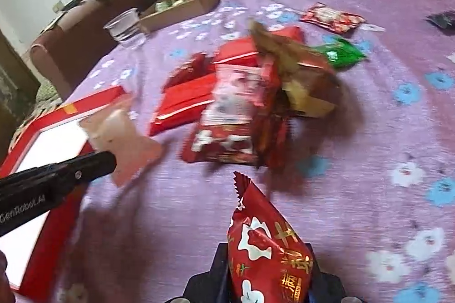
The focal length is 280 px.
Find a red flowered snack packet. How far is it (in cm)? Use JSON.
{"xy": [271, 267], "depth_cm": 8.9}
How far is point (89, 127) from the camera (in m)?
0.193
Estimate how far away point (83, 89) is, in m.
0.431
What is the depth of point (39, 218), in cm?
23.6
